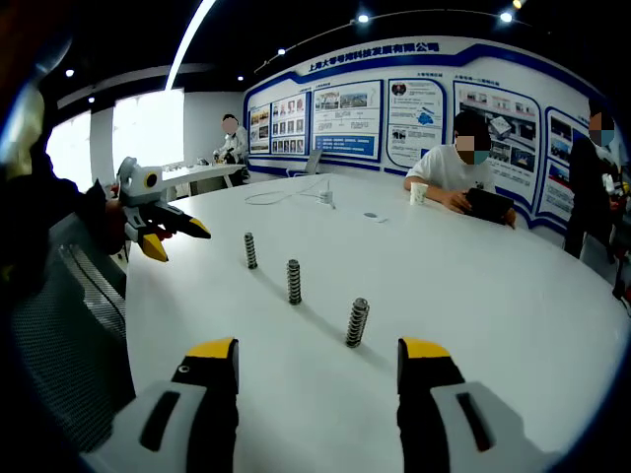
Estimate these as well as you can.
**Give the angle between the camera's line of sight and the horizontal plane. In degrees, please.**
25

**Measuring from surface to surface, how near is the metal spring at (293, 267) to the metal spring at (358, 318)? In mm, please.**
78

